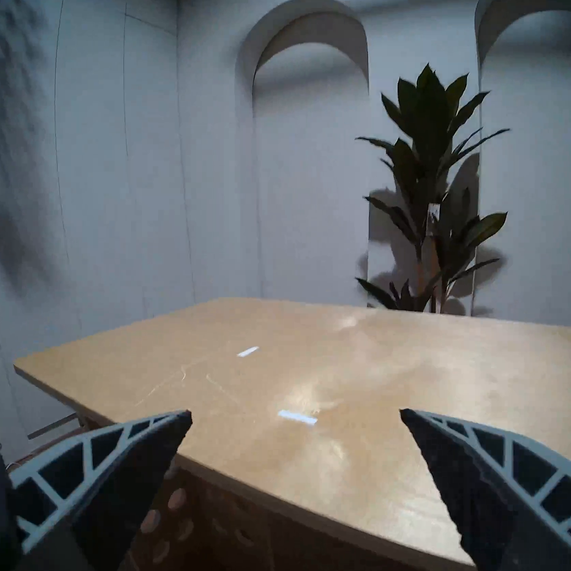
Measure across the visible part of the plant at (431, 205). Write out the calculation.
Actual size ≈ 85.2 cm
Edges: (429, 301), (434, 73)
Size in the image = √((434 - 429)² + (301 - 73)²) = 228 px
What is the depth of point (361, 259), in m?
1.83
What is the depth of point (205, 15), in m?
1.69
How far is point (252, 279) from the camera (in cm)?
213.8
